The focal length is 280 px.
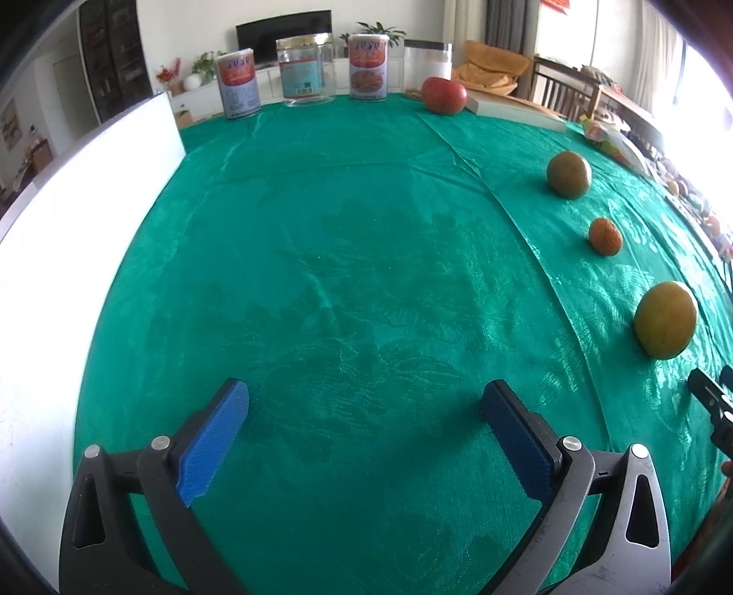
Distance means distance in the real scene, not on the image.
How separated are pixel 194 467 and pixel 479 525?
10.3cm

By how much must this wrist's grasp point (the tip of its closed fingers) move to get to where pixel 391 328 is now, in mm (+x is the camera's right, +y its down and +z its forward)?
(13, -23, 1)

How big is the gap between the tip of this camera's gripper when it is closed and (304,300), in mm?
48

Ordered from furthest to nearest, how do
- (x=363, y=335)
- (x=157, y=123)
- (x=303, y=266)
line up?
(x=157, y=123)
(x=303, y=266)
(x=363, y=335)

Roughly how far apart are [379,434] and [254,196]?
0.194m

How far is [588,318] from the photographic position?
131 millimetres

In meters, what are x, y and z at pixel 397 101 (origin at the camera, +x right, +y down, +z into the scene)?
(0.056, -0.327, 0.373)

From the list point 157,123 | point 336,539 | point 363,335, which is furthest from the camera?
point 157,123

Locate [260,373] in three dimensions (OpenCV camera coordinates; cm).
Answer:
(-4.6, 3.2, 11.9)

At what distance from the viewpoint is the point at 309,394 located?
113mm

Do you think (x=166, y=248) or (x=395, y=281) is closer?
(x=395, y=281)

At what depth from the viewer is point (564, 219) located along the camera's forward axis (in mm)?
187

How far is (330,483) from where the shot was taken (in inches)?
3.60

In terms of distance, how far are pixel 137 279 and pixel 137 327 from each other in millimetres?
46

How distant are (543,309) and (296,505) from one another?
0.155m

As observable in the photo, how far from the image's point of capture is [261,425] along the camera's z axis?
4.12 inches

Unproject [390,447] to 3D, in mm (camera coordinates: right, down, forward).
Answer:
(11, 56, 100)

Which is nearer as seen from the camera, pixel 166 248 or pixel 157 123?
pixel 166 248

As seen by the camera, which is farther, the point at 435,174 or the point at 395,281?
the point at 435,174

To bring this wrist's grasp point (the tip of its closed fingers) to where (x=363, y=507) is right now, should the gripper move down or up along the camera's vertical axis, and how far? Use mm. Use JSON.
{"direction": "down", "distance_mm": 42}

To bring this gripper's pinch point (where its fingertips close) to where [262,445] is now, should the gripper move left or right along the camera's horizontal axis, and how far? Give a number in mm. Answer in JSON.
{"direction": "left", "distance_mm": 41}

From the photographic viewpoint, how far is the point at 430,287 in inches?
5.74

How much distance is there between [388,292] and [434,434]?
73mm

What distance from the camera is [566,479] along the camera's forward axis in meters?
0.048

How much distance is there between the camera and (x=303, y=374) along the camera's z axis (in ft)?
0.390

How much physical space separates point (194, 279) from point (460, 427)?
16.5 centimetres

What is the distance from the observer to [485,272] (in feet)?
0.499
